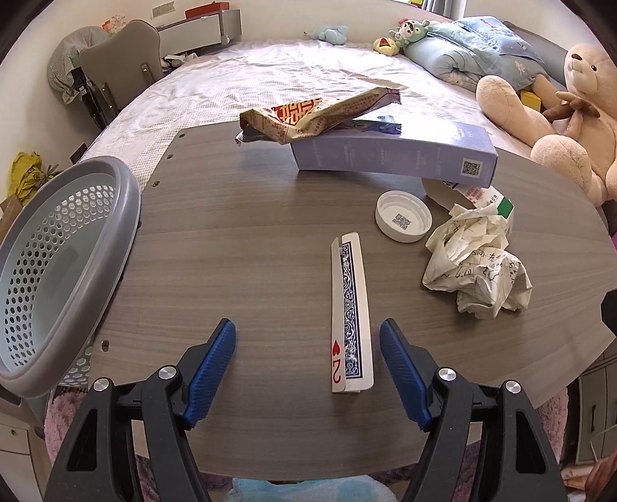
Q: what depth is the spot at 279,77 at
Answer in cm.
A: 60.1 cm
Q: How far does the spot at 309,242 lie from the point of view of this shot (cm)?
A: 15.5 cm
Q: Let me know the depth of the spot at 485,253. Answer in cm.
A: 11.6 cm
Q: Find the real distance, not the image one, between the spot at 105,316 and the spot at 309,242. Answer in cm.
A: 15.0 cm
